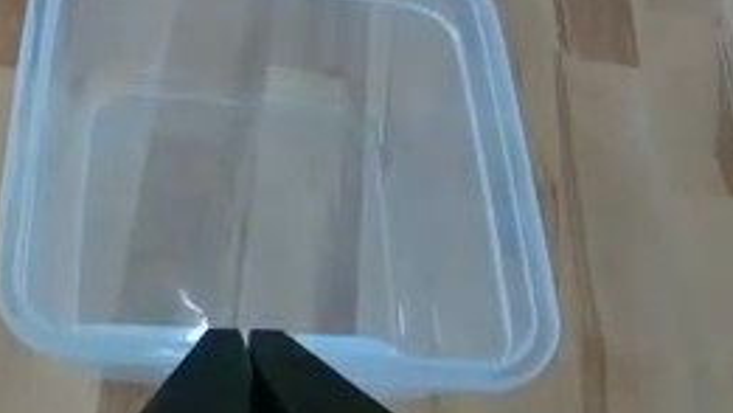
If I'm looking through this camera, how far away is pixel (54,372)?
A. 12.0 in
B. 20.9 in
A
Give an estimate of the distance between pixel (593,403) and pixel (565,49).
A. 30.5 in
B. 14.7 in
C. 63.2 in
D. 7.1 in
D
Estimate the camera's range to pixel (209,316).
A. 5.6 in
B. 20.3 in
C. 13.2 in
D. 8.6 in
C
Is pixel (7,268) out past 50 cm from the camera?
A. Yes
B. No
B
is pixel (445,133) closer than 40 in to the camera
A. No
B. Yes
B
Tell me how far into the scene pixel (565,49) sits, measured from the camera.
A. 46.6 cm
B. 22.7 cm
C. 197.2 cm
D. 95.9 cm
A
